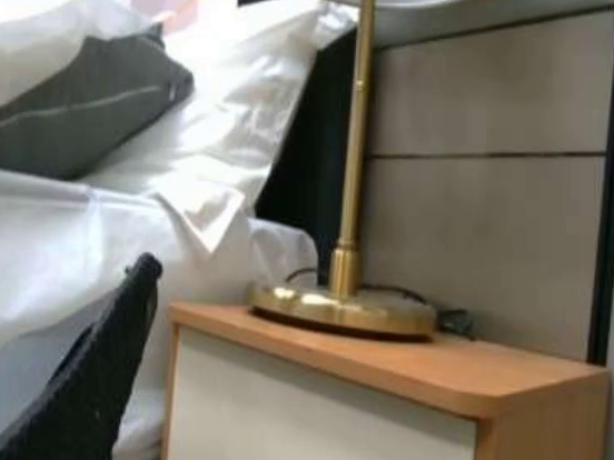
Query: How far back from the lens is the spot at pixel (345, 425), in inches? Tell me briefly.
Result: Depth: 17.1 inches.
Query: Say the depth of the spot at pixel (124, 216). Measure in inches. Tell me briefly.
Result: 24.7 inches from the camera.
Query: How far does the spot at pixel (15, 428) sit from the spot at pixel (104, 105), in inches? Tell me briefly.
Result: About 27.0 inches, straight-line.
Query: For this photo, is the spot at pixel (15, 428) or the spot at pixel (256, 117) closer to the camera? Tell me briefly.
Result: The spot at pixel (15, 428) is closer to the camera.
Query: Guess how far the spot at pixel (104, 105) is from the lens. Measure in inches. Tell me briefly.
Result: I'd estimate 28.2 inches.
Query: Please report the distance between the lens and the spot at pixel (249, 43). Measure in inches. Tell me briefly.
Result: I'd say 32.2 inches.
